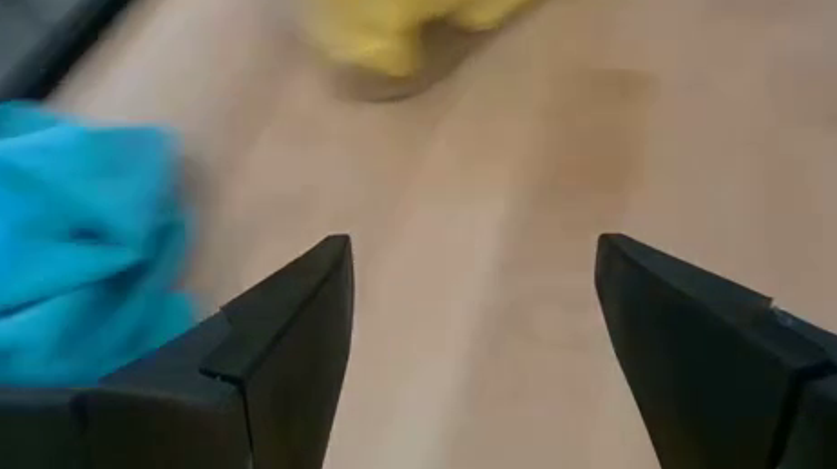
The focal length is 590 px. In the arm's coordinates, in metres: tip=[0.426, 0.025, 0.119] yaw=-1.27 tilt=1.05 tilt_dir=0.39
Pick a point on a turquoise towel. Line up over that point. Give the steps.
Turquoise towel: at (24, 254)
Spot straight below the gripper: (505, 444)
Offset right in the image: about -0.184 m
Offset up in the image: about 0.069 m
Image right, in the arm's axes = (cos(yaw), sin(yaw)) = (cos(-1.27), sin(-1.27)) = (0.296, -0.955)
Image up, in the arm's axes = (-sin(yaw), cos(yaw)) = (0.955, 0.296)
Move = offset right * image right + offset up * image up = -0.184 * (0.296, -0.955) + 0.069 * (0.955, 0.296) = (0.011, 0.196) m
New position = tip + move = (0.426, 0.025) + (0.011, 0.196) = (0.437, 0.221) m
Distance to move = sqrt(0.011^2 + 0.196^2) = 0.196 m
Already lined up (within 0.02 m)? 0.196 >= 0.02, so no
